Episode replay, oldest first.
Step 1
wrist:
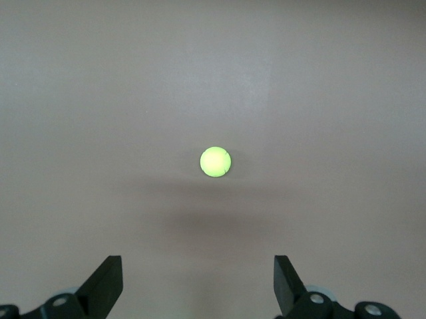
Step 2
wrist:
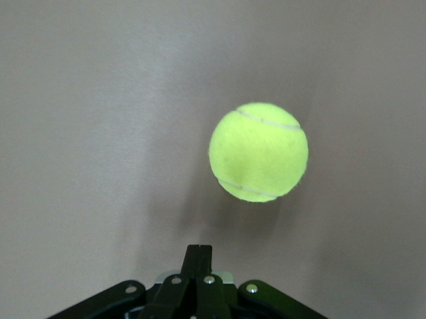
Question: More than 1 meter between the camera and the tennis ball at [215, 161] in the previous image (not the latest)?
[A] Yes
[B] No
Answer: B

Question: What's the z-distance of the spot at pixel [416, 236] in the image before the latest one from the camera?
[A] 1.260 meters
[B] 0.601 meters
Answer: B

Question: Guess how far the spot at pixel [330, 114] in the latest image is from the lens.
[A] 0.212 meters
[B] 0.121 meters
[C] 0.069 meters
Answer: A

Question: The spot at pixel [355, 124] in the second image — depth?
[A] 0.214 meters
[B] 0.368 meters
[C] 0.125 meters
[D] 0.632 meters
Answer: A

